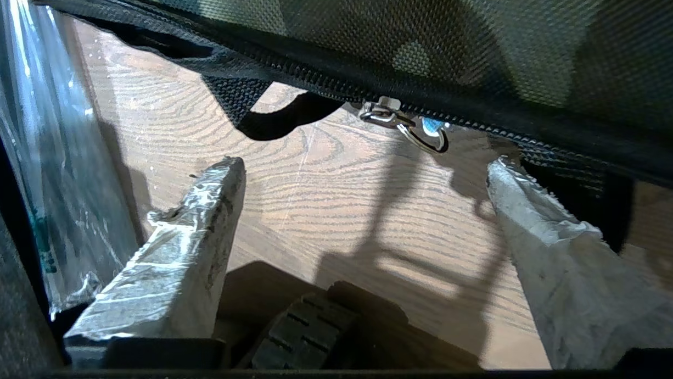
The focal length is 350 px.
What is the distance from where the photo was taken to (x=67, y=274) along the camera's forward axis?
0.52m

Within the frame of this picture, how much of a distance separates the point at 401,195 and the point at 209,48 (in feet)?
0.68

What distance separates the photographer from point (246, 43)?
0.373 ft

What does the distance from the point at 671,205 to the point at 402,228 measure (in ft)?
0.58

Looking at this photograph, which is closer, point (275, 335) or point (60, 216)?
point (275, 335)

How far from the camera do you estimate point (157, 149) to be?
1.436 ft

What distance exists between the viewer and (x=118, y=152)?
477 mm

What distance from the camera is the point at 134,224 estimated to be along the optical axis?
0.52m

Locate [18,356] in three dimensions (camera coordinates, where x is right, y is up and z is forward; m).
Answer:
(-0.491, -0.258, 0.544)

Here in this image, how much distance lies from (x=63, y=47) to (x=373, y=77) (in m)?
0.48

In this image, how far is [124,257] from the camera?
1.739 feet

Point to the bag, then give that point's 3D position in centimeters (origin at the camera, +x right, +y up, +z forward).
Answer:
[425,37], at (2.4, 4.1, 9.6)

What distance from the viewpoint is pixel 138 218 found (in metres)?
0.51

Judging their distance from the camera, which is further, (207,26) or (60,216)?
(60,216)

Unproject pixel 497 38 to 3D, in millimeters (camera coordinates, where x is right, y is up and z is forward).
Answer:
(41, 39, 90)

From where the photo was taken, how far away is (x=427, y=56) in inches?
3.88

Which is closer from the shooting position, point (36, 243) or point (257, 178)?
point (257, 178)

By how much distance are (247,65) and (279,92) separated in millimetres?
204
